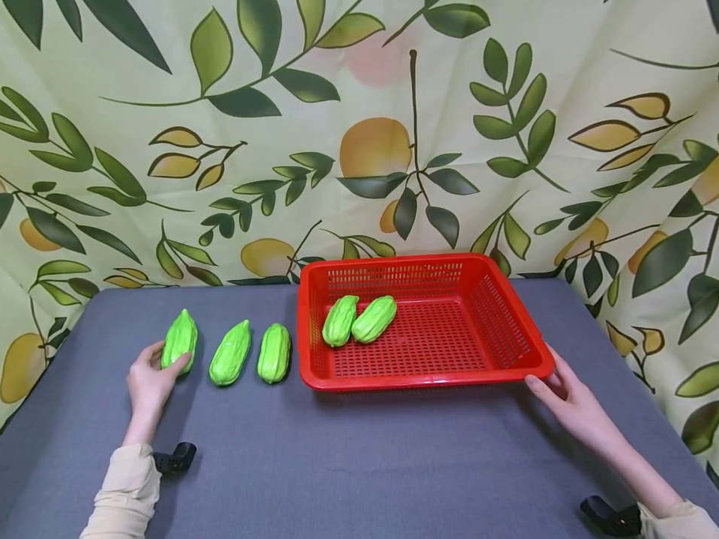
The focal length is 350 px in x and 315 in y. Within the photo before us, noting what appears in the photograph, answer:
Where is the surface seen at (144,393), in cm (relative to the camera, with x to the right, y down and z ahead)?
(-28.9, 18.7, 44.0)

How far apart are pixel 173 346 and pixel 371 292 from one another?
0.386 metres

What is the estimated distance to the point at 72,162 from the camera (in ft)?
1.491

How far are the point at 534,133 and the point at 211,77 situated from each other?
0.443 metres

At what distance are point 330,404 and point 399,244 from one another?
0.339 meters

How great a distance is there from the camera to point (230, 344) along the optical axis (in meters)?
0.568

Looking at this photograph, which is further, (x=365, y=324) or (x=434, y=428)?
(x=365, y=324)

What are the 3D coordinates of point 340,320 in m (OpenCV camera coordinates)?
(-0.034, 0.098, 0.607)

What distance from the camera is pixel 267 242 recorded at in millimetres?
642

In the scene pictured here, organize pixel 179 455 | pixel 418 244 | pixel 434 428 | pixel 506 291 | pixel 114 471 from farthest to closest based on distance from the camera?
1. pixel 418 244
2. pixel 506 291
3. pixel 434 428
4. pixel 179 455
5. pixel 114 471

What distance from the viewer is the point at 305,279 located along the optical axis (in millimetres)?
613

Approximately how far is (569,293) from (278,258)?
571 mm

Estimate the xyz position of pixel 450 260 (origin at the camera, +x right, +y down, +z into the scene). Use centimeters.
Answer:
(17.2, -1.9, 68.4)

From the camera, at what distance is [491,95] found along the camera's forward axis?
0.472 metres

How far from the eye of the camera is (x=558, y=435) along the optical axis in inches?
20.46

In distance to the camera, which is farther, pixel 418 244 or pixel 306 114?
pixel 418 244

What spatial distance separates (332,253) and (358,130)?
0.269m

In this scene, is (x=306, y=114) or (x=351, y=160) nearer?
(x=306, y=114)

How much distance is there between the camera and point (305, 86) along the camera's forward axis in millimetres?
419

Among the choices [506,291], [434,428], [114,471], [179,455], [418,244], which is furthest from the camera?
[418,244]

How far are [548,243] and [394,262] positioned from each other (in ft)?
0.898

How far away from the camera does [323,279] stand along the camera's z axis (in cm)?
64.9

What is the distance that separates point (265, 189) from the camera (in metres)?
0.540
